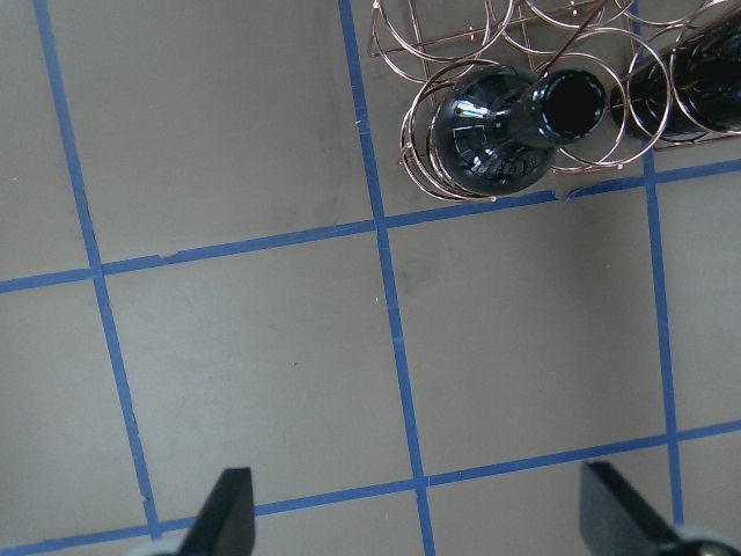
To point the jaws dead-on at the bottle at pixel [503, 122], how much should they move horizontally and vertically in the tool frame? Move the gripper 0.052 m right and 0.126 m up.
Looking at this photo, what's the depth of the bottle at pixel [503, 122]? That's 0.266 m.
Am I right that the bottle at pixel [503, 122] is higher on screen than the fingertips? Yes.
